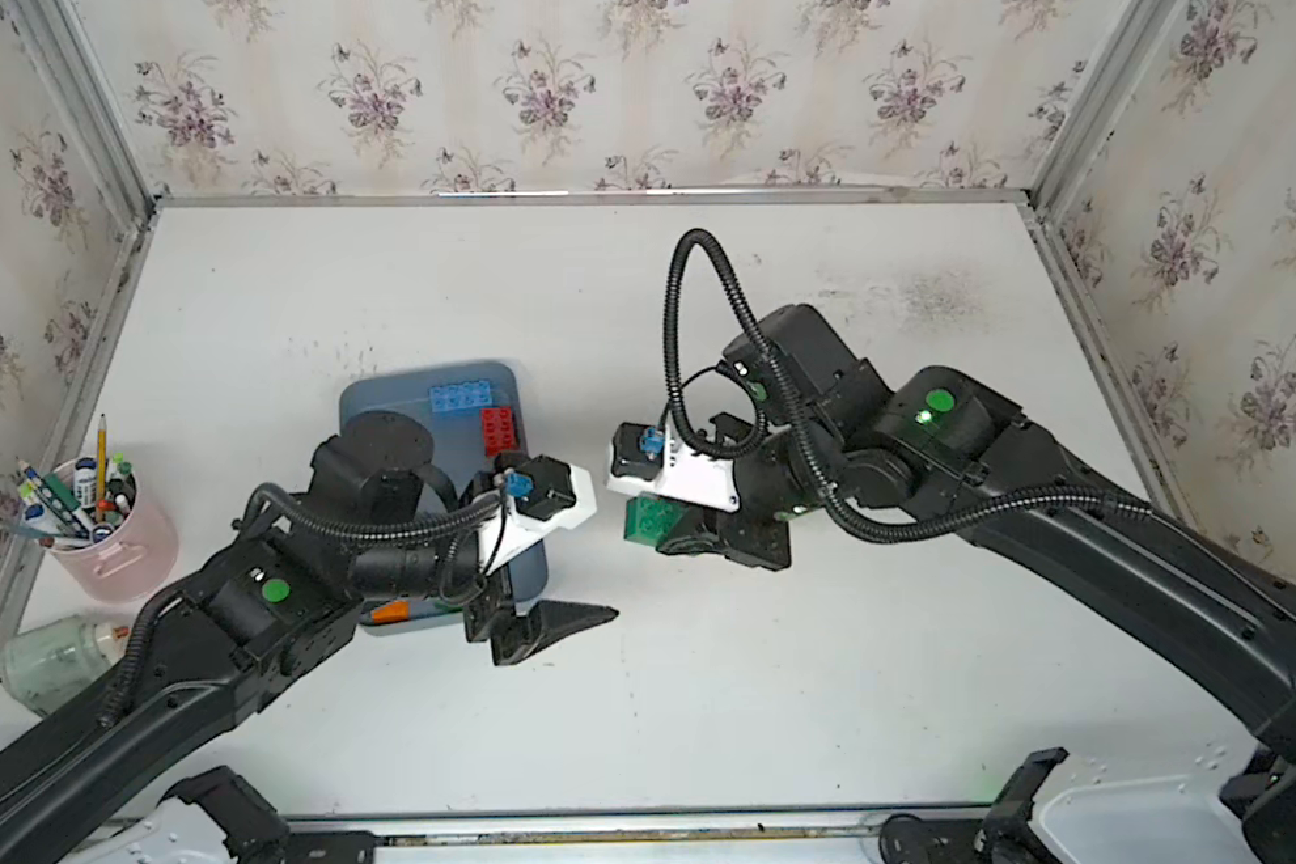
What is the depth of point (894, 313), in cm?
112.9
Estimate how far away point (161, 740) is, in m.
0.489
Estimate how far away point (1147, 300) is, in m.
1.099
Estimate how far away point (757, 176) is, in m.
1.281
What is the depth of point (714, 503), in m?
0.649
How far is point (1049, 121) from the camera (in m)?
1.202
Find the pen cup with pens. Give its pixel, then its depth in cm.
(104, 529), 82.1 cm
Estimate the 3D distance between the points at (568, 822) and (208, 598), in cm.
41.3
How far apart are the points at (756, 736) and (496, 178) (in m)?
0.732
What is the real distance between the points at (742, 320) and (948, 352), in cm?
62.9
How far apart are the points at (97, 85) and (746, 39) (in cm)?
76.6
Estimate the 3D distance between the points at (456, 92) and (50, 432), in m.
0.603
